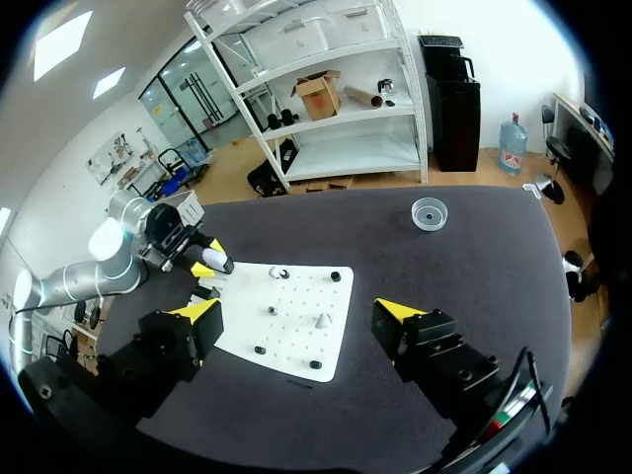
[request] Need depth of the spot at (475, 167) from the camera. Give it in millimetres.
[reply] Roughly 1135 mm.
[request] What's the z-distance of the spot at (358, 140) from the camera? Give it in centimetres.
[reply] Roughly 168.3 cm from the viewpoint.
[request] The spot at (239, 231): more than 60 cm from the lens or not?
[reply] nope
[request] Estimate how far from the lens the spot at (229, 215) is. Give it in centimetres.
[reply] The depth is 50.9 cm.
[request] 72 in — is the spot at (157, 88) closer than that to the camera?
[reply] nope
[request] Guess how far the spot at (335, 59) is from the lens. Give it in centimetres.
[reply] Around 117.7 cm.
